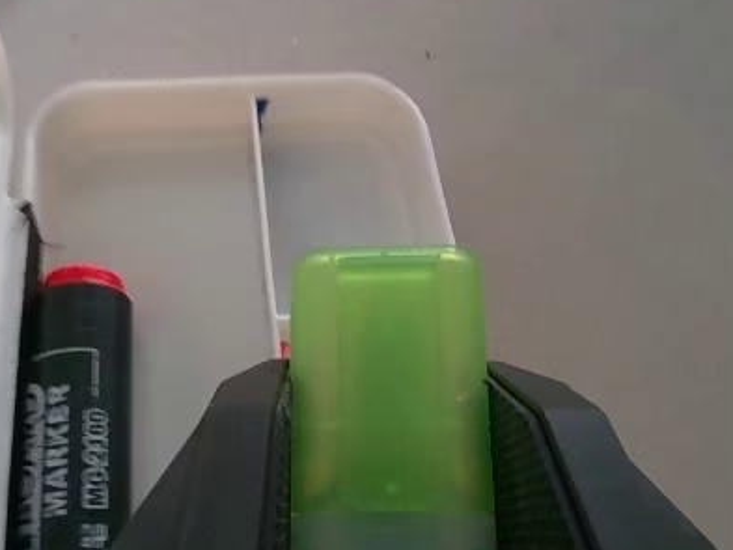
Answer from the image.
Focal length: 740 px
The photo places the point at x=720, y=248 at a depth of 17.2 cm.
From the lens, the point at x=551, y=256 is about 16.5 cm away.
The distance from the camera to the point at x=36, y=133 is 16.2 cm.
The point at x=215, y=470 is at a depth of 6.9 cm.
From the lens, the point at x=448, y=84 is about 18.9 cm away.
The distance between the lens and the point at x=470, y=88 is 18.9 cm.
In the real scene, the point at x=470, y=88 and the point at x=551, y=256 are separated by 5.1 cm, point to point.
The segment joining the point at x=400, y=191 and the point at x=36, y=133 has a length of 8.1 cm.
